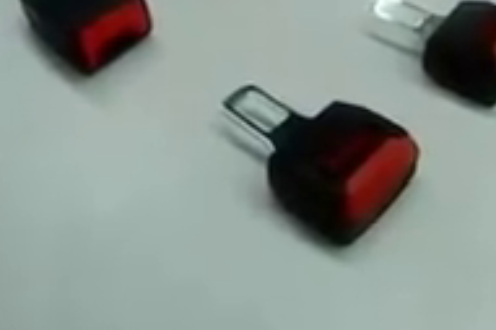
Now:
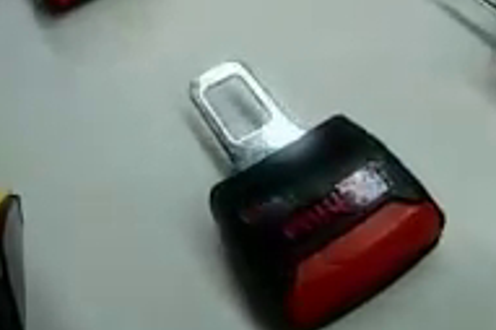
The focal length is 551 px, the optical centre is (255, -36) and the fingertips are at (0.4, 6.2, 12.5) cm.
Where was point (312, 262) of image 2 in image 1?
[353, 179]
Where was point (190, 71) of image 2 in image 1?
[214, 99]
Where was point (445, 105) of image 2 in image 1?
[392, 93]
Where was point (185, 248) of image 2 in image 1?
[246, 207]
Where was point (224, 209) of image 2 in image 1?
[276, 170]
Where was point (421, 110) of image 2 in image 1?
[378, 98]
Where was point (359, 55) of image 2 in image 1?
[326, 72]
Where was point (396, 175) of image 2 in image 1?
[388, 123]
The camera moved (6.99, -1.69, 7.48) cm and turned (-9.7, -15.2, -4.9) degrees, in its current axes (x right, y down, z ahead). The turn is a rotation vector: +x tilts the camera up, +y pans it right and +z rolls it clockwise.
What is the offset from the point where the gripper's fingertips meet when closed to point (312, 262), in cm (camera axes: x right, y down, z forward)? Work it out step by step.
Same point in image 1: (353, 179)
Lens distortion: large, but it has little effect on this depth
With the camera's turn undone = (353, 179) rotated by (9.7, 15.2, 4.9) degrees = (489, 104)
Shift in x = 489 − 312 = 177 px
Pixels from centre = 489 − 255 = 234 px
Depth = (focal length × move right − pixels from centre × move ahead) / shift = (551 × 6.99 − 234 × 7.48) / 177 = (3851.49 − 1750.32) / 177 = 2101.17 / 177 = 11.9 cm
Right of the camera ≈ 1.4 cm
Down from the camera ≈ 7.2 cm
From the fingertips = (right, down, depth) − fingertips = (1.4, 7.2, 11.9) − (0.4, 6.2, 12.5) = (1.0, 1.0, -0.6) cm
Between the fingers? maybe
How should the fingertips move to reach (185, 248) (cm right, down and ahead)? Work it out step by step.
Same point in image 1: (246, 207)
Lens distortion: large, but it has little effect on this depth
With the camera's turn undone = (246, 207) rotated by (9.7, 15.2, 4.9) degrees = (375, 111)
Shift in x = 375 − 185 = 190 px
Pixels from centre = 375 − 255 = 120 px
Depth = (focal length × move right − pixels from centre × move ahead) / shift = (551 × 6.99 − 120 × 7.48) / 190 = (3851.49 − 897.6) / 190 = 2953.89 / 190 = 15.5 cm
Right of the camera ≈ -2.2 cm
Down from the camera ≈ 8.9 cm
From the fingertips = (right, down, depth) − fingertips = (-2.2, 8.9, 15.5) − (0.4, 6.2, 12.5) = (-2.6, 2.7, 3.0) cm
Between the fingers? no
